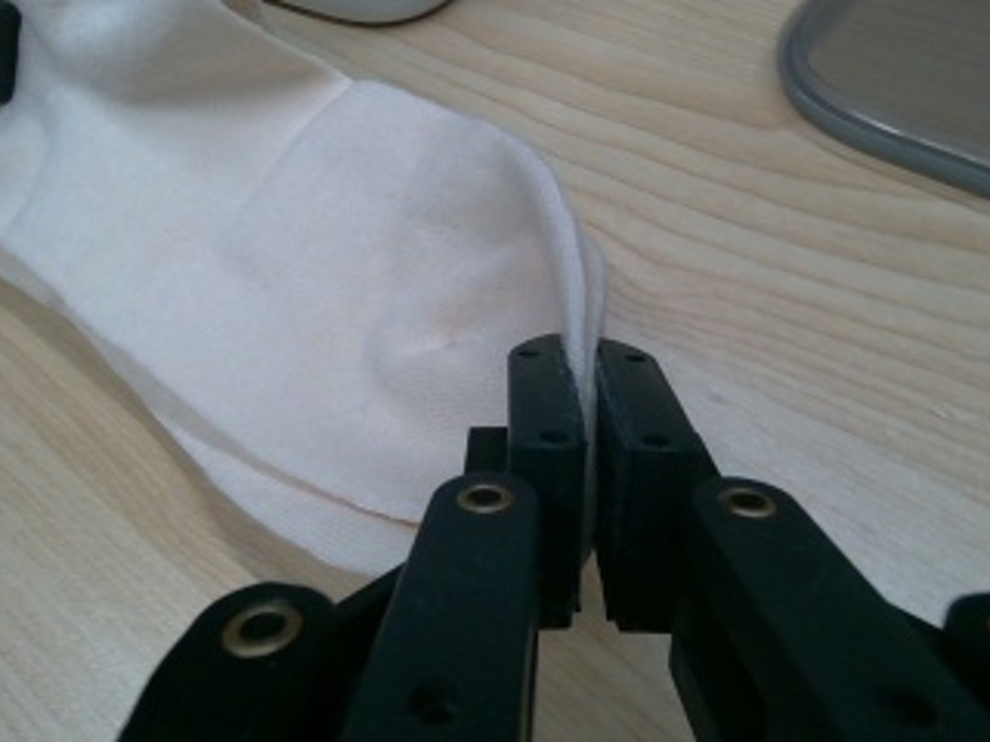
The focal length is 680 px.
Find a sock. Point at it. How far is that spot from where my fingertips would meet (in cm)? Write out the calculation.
Where the fingertips would meet: at (575, 409), depth: about 11.2 cm
Sock: at (301, 242), depth: about 14.5 cm
Forward = object depth - fingertip depth = 14.5 - 11.2 = 3.3 cm
Right of the fingertips: about -5.6 cm
Down from the fingertips: about -3.4 cm
Straight-line distance = sqrt(forward^2 + right^2 + down^2) = sqrt(3.3^2 + (-5.6)^2 + (-3.4)^2) = 7.3 cm
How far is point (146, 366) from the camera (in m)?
0.133
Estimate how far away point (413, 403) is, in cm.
11.7
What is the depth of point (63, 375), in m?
0.149
